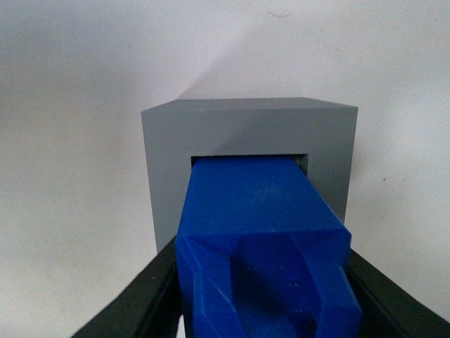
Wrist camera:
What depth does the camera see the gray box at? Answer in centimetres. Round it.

Along the camera's viewing axis, the gray box is 11 cm out.

